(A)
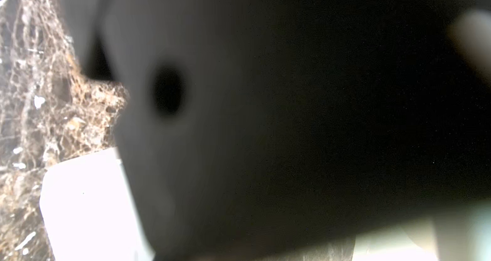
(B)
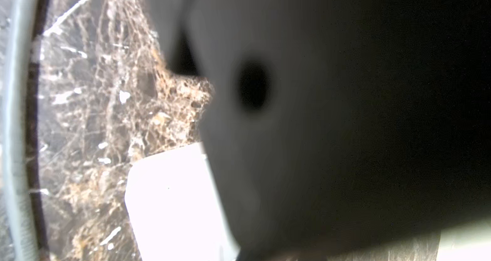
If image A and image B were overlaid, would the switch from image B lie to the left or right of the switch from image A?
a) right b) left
a)

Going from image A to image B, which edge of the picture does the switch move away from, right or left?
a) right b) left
b)

